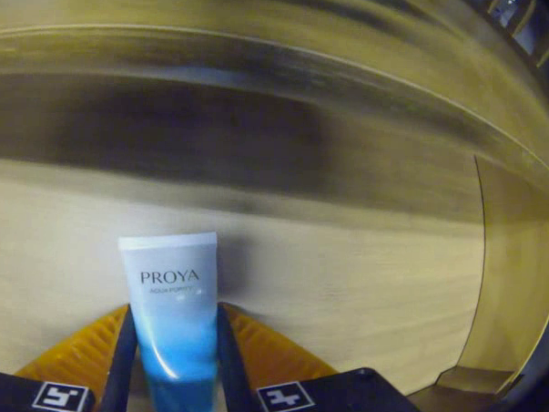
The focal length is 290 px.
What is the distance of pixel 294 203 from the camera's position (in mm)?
161

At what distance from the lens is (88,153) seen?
128 millimetres

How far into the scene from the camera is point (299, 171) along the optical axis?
0.548 ft

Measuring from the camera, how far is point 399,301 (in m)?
0.177

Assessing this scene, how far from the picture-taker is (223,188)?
0.149m

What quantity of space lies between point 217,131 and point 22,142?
114mm

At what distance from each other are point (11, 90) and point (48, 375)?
7.37 inches

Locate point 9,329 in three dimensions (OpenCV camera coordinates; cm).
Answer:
(-13.0, 8.0, 9.2)

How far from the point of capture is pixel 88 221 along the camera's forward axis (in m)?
0.122

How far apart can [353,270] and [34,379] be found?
166 millimetres

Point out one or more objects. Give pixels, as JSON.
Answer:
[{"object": "small blue-and-white cosmetic tube", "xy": [173, 320]}]

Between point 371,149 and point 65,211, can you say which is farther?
point 371,149

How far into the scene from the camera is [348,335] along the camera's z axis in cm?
15.9

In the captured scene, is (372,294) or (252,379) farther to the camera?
(372,294)

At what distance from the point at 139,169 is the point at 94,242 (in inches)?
1.90

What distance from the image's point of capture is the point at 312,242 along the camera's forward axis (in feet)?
0.526

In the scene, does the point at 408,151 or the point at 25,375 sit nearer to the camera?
the point at 25,375

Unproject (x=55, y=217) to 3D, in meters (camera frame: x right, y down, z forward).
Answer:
(-0.107, 0.008, 0.116)
